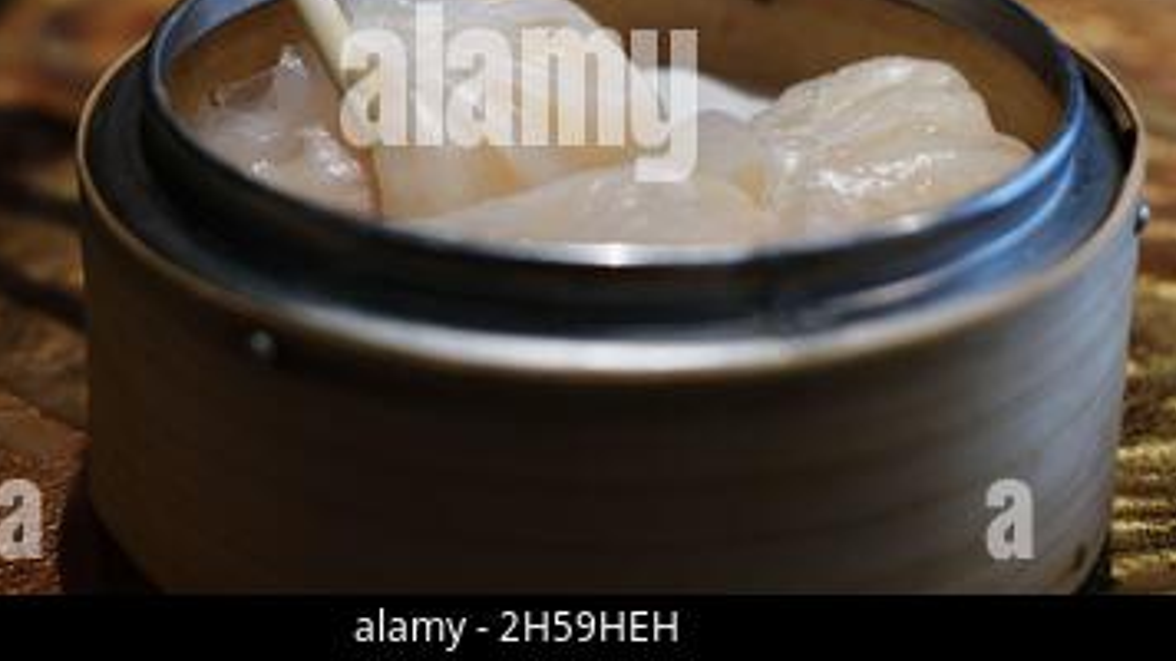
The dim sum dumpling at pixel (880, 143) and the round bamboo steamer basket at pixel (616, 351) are 4 inches apart.
